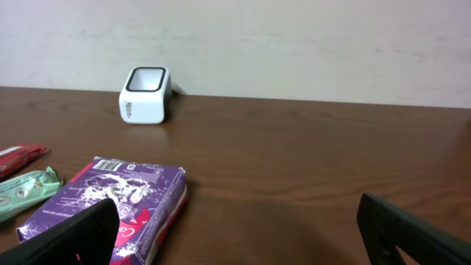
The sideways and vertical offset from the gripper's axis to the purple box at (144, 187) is 9.5 cm left and 8.8 cm down.
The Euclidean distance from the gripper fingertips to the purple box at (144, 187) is 18.6 cm.
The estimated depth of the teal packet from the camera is 29.1 cm.
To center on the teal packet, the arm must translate left.
